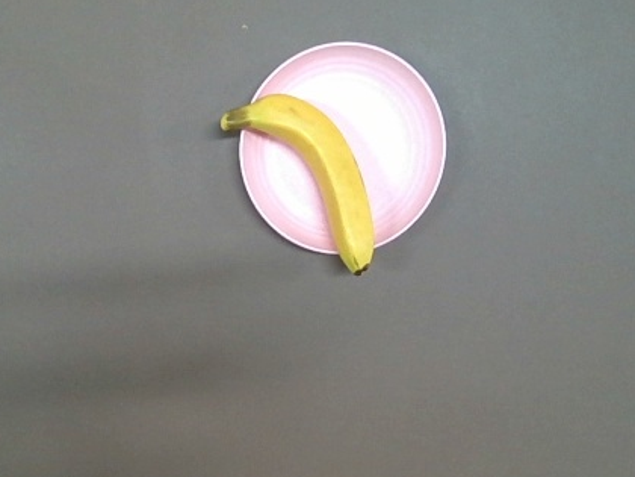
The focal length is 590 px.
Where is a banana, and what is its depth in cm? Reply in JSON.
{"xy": [288, 117], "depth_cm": 53.2}
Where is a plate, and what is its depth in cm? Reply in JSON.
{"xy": [365, 87], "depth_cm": 55.7}
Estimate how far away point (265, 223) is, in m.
0.60
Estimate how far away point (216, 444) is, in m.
0.65
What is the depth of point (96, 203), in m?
0.60
